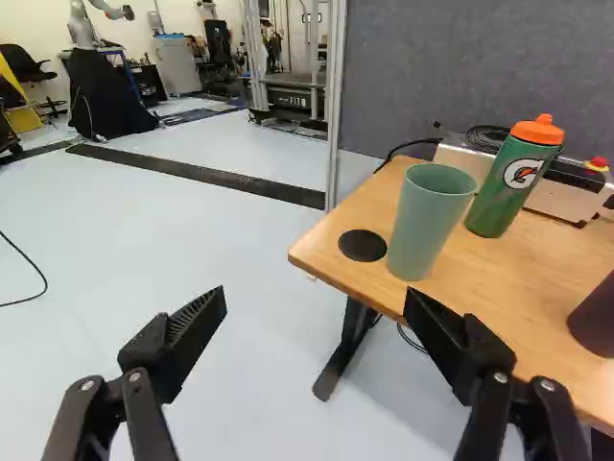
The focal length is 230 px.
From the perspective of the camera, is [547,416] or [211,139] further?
[211,139]

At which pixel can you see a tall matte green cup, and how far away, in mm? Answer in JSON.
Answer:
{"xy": [429, 221], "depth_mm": 287}

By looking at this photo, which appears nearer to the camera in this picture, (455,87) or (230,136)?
(455,87)

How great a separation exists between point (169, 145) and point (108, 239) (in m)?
1.81

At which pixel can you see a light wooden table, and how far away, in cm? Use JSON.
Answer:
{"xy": [480, 279], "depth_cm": 37.4}

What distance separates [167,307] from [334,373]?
0.83 m

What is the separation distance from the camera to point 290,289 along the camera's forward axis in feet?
3.82

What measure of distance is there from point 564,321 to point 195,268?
1.40 metres

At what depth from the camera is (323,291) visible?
3.791ft

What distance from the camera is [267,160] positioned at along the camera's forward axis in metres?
2.41

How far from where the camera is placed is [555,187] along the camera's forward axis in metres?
0.47

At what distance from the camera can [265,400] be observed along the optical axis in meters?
0.80

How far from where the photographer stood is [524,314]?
12.79 inches

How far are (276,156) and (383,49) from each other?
1954mm

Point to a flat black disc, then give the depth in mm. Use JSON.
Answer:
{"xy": [363, 245], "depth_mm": 434}

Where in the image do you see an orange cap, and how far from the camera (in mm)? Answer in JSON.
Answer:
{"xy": [537, 132], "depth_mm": 333}

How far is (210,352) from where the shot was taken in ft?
3.05

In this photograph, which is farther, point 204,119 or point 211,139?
point 204,119

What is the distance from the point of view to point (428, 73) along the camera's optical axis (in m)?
0.66

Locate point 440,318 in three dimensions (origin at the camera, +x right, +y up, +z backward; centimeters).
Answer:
(7.6, -4.8, -13.7)

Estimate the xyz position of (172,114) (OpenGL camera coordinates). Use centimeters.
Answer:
(-248.5, 216.5, -396.2)
